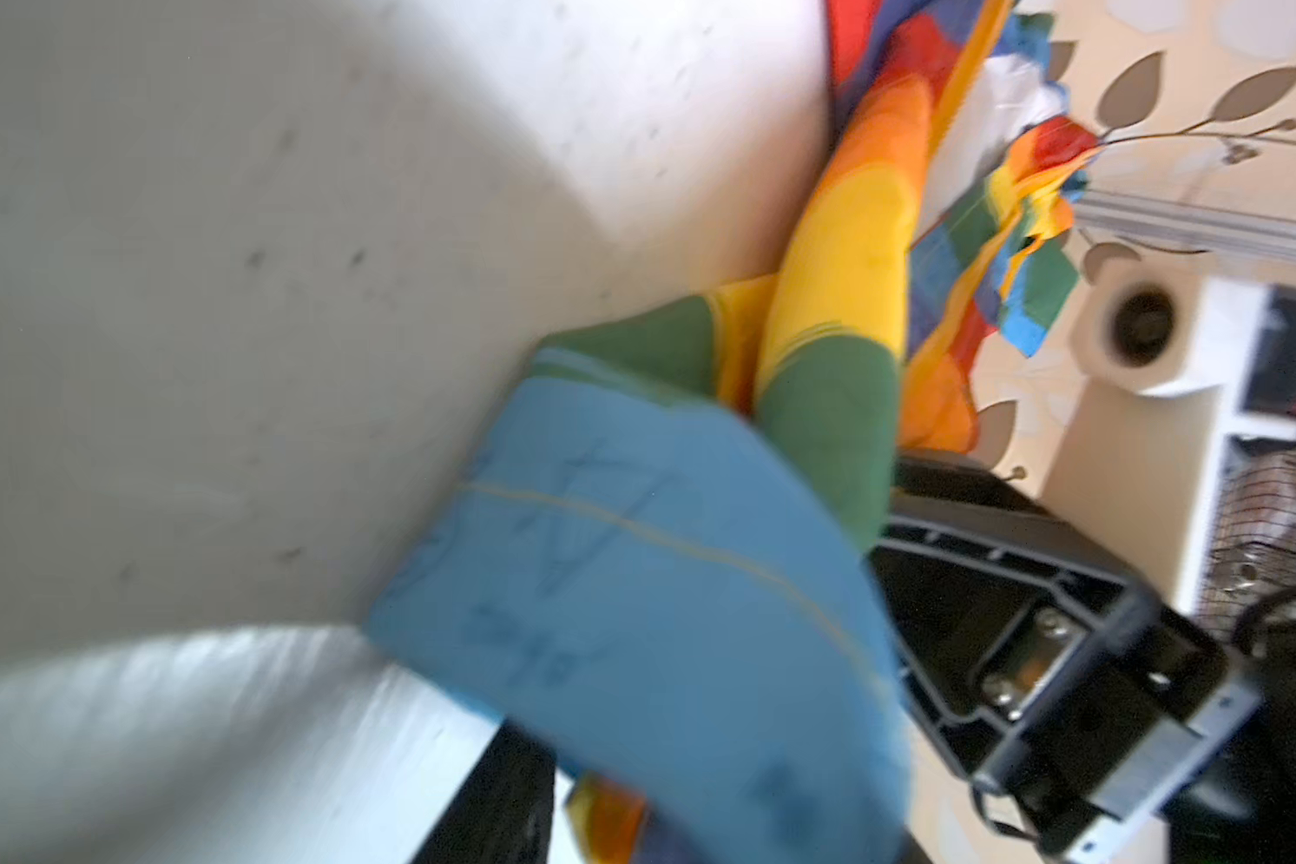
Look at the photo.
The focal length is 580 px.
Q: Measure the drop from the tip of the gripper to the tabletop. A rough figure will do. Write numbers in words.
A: forty-two millimetres
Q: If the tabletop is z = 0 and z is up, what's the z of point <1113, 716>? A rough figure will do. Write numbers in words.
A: one hundred twenty-three millimetres
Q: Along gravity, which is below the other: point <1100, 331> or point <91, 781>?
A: point <91, 781>
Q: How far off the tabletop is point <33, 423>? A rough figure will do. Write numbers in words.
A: zero millimetres
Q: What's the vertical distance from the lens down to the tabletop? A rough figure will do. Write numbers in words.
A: sixty-seven millimetres
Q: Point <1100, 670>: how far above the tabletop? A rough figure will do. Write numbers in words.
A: one hundred eighteen millimetres
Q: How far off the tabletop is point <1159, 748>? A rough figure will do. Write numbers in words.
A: one hundred thirty-five millimetres
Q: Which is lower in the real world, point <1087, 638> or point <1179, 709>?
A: point <1087, 638>
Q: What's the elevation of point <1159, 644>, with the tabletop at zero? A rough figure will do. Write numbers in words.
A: one hundred twenty-eight millimetres
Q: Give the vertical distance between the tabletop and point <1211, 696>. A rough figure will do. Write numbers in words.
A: one hundred forty-one millimetres
